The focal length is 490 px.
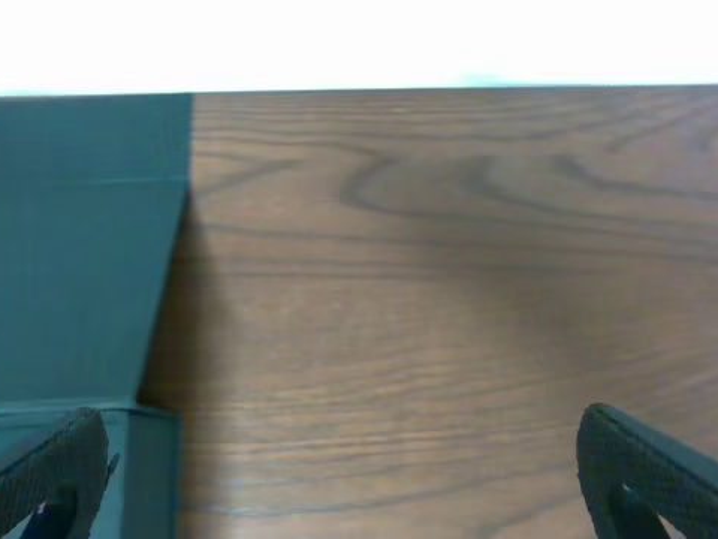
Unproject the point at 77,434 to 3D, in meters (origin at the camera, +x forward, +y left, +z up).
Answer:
(0.082, 0.050, -0.029)

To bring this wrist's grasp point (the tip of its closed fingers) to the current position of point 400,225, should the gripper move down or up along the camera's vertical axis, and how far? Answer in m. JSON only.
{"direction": "up", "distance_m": 0.066}

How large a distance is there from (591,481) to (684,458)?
0.080 feet

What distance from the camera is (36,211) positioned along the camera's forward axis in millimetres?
323

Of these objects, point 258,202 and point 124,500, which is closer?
point 124,500

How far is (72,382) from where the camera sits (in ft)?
0.762

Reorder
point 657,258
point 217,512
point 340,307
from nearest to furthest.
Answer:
1. point 217,512
2. point 340,307
3. point 657,258

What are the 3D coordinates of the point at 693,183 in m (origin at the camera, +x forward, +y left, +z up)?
(0.382, -0.256, 0.066)

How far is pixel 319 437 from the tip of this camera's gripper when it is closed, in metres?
0.220

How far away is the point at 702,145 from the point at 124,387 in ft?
1.466

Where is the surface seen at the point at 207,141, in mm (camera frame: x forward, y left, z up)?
(365, 116, 98)

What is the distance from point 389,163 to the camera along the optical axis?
0.369m

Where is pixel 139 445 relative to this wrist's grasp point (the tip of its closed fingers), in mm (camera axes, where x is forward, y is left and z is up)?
(139, 103, -52)

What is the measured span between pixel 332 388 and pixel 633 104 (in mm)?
333

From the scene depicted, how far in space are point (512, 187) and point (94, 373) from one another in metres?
0.303

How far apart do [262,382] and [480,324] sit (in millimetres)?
151

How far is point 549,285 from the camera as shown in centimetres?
34.6

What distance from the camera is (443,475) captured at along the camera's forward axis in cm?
30.1

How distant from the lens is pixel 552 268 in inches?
13.79

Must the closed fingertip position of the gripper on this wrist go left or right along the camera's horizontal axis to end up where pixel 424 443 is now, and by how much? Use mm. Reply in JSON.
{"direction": "right", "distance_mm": 45}

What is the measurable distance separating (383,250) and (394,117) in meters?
0.113

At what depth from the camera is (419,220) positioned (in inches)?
13.99

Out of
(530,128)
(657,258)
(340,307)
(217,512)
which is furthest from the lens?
(530,128)

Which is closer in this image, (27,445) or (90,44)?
(27,445)

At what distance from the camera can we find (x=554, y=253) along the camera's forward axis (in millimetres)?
354

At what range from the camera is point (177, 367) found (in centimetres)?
30.9
